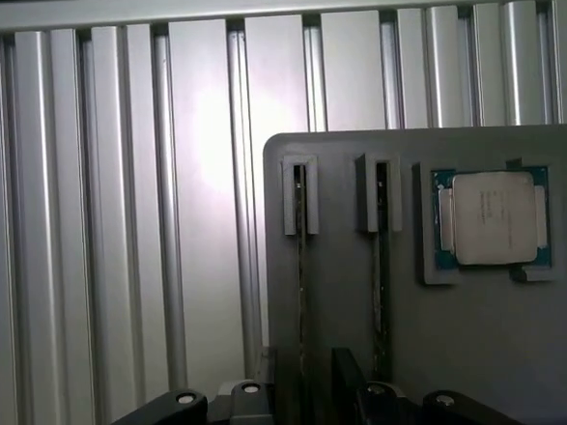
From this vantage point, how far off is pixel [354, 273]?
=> 187 millimetres.
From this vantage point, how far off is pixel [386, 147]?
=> 188 millimetres.
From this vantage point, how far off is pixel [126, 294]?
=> 193 millimetres.
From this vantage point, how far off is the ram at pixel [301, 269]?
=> 179 millimetres.
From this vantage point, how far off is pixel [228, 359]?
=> 192 millimetres.
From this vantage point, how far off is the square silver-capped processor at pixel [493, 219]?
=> 174 millimetres.
